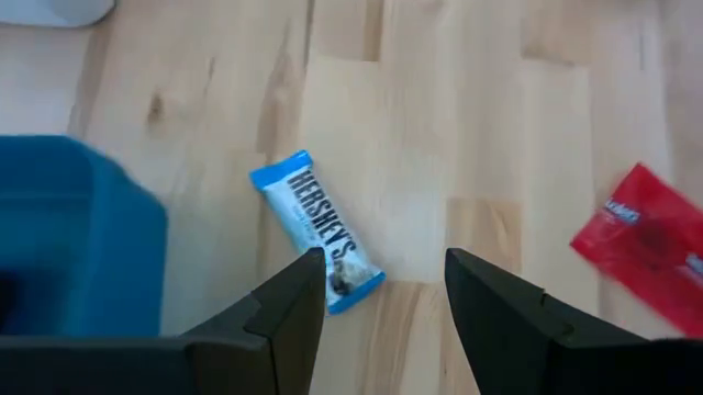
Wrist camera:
> Which way is the wrinkled red packet located at (640, 237) from the fingertips, left or right, and how far in millimetres? Digits only. Positive means right.
+147
> Find the depth of the wrinkled red packet located at (640, 237). Answer in millimetres. Digits only.
193
